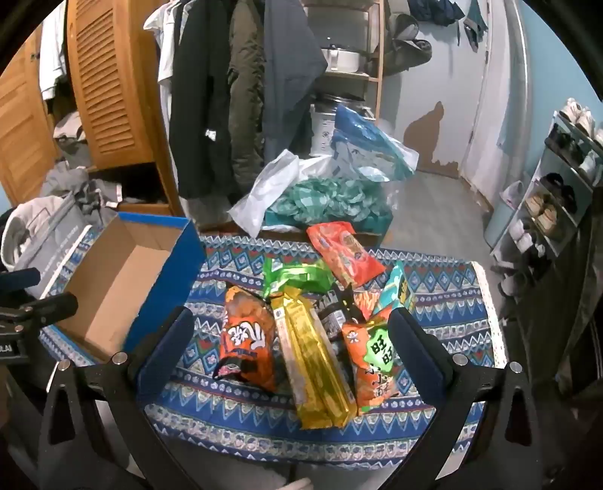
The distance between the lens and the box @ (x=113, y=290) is 0.406m.
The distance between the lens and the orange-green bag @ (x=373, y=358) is 0.248m.
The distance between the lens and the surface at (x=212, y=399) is 0.271m.
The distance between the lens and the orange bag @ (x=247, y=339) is 0.280m.
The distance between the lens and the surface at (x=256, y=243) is 0.480m.
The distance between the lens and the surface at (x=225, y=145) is 0.599m.
